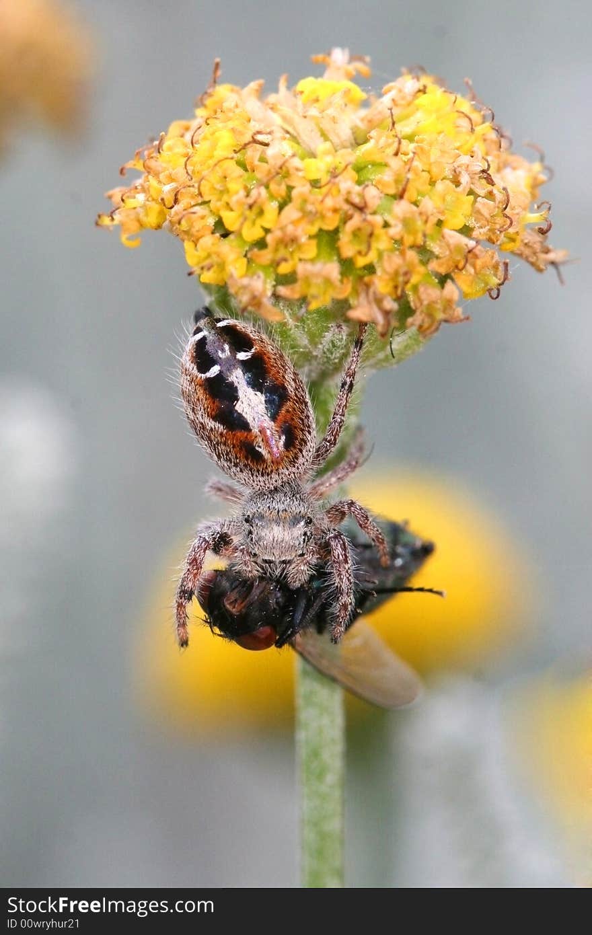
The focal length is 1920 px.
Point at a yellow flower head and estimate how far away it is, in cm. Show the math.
Location: (340, 198)
Endpoints: (112, 191), (546, 213)
Span in pixels = √((546 - 112)² + (213 - 191)²) = 435 px
Real span ≈ 1.1 cm
Depth = focal length · real span / span in pixels = 1920 · 1.1 / 435 = 4.9 cm
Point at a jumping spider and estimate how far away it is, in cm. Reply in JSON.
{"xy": [268, 465], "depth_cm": 4.9}
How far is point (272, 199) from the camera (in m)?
0.047
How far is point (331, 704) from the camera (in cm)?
5.1
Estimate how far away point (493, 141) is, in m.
0.051
